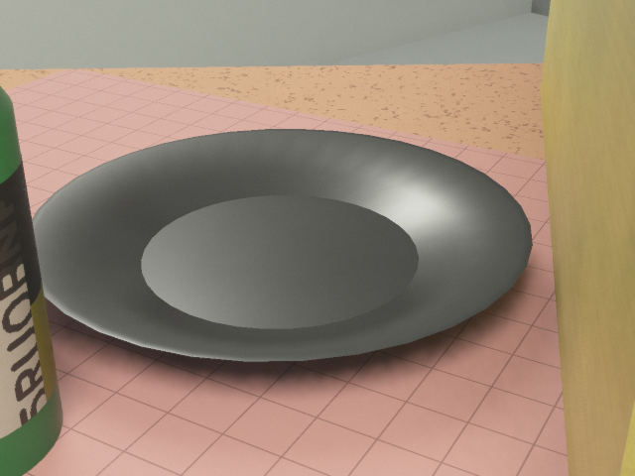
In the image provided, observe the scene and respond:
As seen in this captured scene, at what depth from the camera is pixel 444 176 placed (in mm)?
378

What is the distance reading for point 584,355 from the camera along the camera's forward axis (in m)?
0.232

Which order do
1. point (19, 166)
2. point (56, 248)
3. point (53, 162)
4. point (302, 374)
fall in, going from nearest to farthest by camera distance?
point (19, 166), point (302, 374), point (56, 248), point (53, 162)

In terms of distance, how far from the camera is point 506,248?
1.053 feet

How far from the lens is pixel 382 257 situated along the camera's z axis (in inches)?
13.44

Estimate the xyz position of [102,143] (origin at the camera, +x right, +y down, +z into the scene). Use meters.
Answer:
(-0.105, -0.047, 0.453)

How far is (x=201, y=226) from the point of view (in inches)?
14.33

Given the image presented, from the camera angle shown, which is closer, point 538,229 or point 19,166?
point 19,166

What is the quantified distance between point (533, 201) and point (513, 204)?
1.97 inches

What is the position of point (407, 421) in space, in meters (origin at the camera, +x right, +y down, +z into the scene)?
(0.026, 0.053, 0.263)

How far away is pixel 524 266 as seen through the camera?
30.5cm

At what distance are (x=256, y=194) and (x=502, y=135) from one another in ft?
0.471

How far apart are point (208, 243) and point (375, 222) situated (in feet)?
0.219

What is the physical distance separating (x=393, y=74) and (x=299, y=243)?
0.229 m

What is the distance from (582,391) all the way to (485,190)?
0.469ft

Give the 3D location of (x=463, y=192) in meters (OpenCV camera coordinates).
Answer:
(0.058, -0.018, 0.365)

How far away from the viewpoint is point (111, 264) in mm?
328

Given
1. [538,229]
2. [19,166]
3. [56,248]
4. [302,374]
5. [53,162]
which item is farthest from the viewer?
[53,162]

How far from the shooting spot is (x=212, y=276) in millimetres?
329

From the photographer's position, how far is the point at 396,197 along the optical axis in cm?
37.7

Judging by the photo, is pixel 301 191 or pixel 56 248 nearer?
pixel 56 248

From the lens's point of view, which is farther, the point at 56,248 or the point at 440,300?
the point at 56,248

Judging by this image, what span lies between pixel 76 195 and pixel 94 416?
0.388 ft
